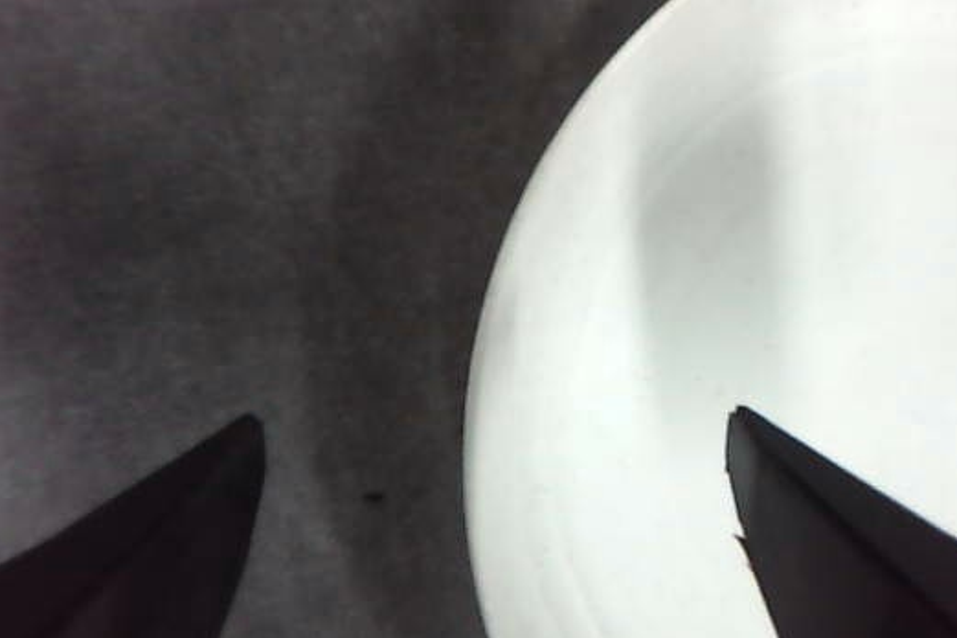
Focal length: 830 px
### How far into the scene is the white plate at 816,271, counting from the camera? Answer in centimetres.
17.6

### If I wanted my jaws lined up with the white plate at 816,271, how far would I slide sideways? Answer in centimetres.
6.6 right

